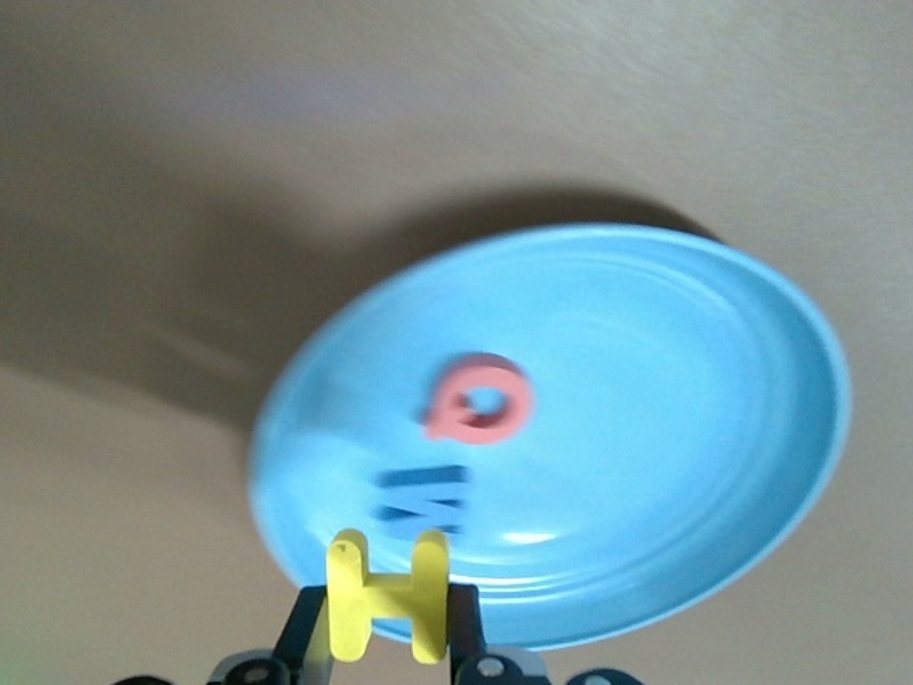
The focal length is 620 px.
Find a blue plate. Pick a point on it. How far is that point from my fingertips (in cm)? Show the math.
Where the fingertips would meet: at (388, 614), depth: about 16.4 cm
Blue plate: at (638, 430), depth: about 22.0 cm
Forward = object depth - fingertip depth = 22.0 - 16.4 = 5.6 cm
Right of the fingertips: about 8.5 cm
Down from the fingertips: about -4.5 cm
Total distance = sqrt(forward^2 + right^2 + down^2) = sqrt(5.6^2 + 8.5^2 + (-4.5)^2) = 11.1 cm
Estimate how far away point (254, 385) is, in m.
0.201
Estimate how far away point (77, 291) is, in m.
0.176
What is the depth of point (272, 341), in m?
0.191
